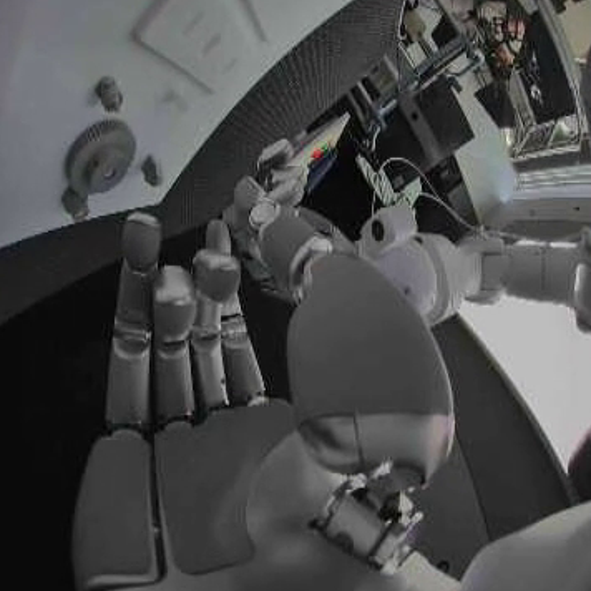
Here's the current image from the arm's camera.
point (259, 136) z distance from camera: 37.0 cm
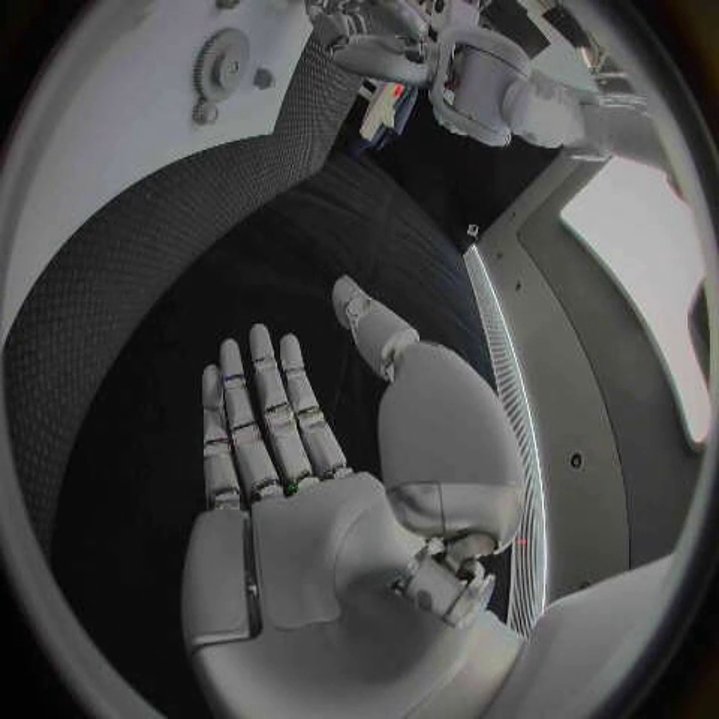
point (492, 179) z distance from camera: 187.2 cm
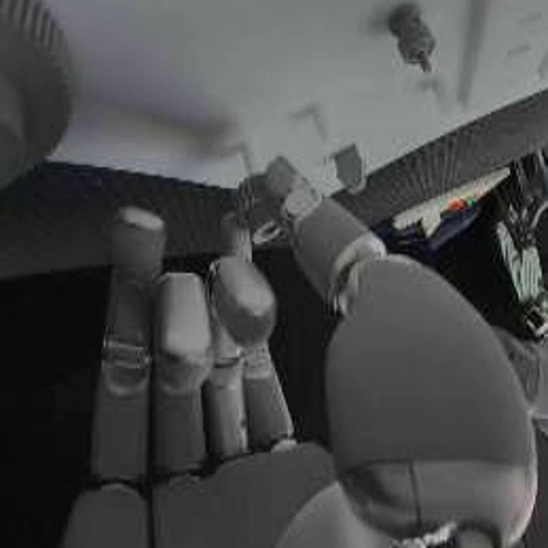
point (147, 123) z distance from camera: 10.2 cm
